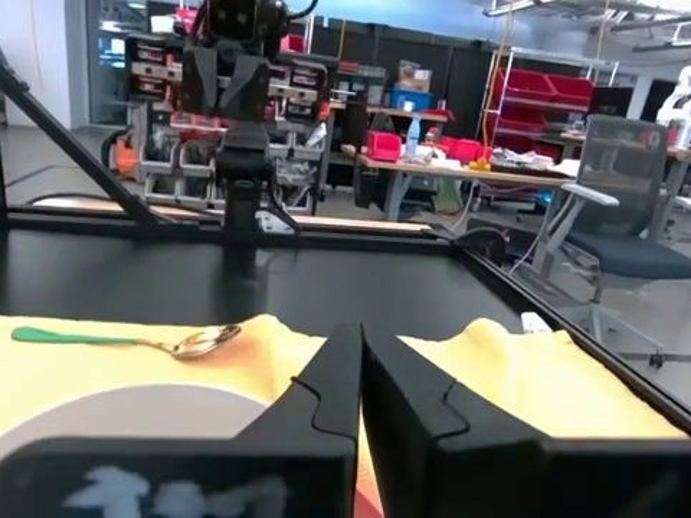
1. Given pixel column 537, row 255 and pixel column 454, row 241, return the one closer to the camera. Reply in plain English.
It's pixel column 454, row 241.
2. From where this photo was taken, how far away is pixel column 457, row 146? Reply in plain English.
It's roughly 2.6 meters from the lens.
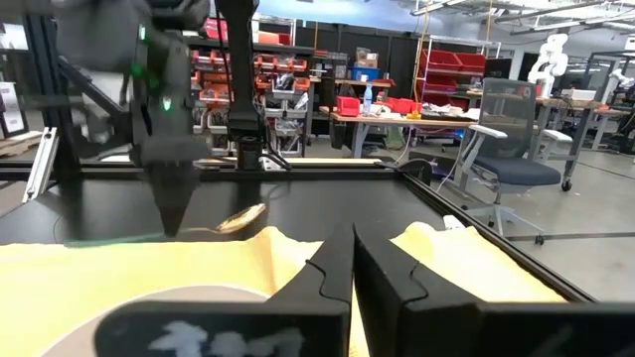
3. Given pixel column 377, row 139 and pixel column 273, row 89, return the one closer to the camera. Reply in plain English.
It's pixel column 273, row 89.
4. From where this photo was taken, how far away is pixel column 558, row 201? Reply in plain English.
It's roughly 2.8 meters from the lens.
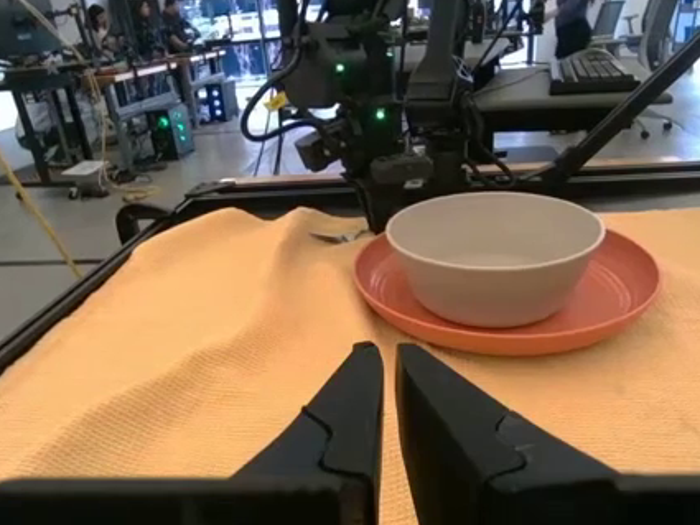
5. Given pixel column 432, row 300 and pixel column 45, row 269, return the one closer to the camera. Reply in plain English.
It's pixel column 432, row 300.
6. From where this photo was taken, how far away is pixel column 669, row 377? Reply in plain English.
It's roughly 0.3 meters from the lens.
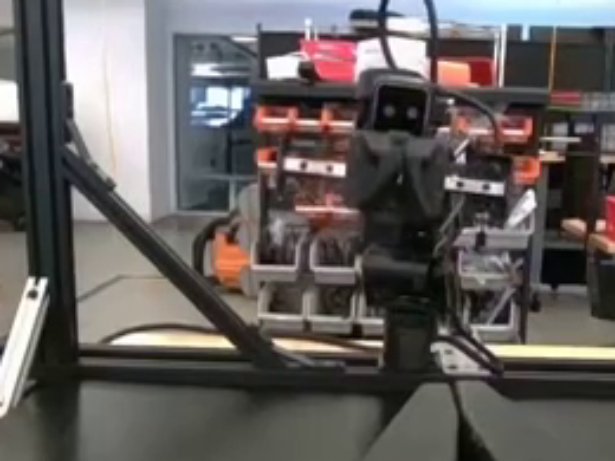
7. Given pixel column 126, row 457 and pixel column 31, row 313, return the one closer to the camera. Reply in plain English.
It's pixel column 126, row 457.
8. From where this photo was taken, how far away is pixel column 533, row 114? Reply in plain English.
It's roughly 2.4 meters from the lens.
